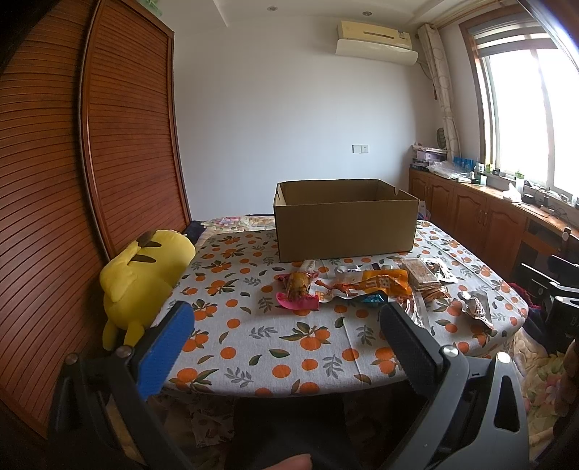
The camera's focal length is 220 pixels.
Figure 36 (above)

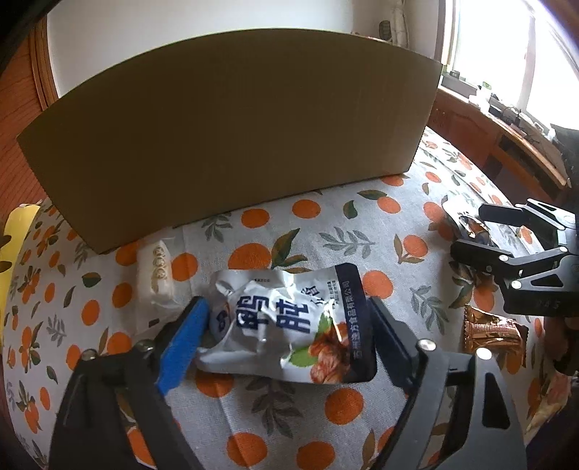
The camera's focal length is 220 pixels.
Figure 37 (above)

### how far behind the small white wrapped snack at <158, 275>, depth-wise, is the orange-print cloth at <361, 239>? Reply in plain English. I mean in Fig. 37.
Just about 0.03m.

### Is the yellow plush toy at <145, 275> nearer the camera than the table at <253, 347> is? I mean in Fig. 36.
No.

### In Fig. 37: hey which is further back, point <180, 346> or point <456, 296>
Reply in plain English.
Point <456, 296> is further away.

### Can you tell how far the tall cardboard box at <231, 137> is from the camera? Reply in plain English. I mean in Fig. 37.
Roughly 0.11m.

